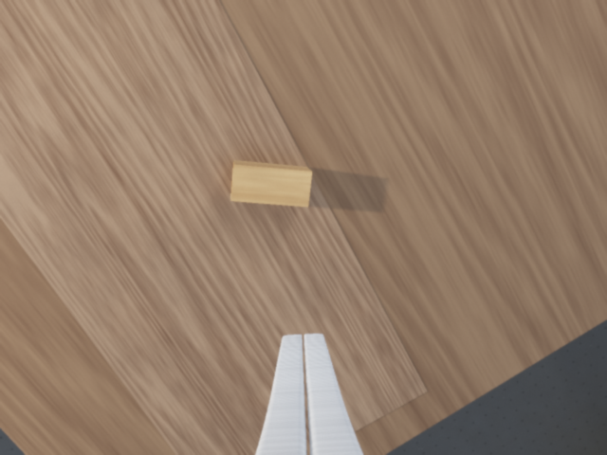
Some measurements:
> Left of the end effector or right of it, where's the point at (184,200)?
left
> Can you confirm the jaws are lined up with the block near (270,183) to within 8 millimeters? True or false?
false
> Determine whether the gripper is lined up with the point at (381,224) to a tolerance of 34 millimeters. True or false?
false
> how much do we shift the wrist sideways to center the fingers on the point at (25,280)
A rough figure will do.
left by 206 millimeters
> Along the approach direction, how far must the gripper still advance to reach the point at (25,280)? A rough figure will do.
228 millimeters
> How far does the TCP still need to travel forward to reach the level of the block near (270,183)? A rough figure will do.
225 millimeters
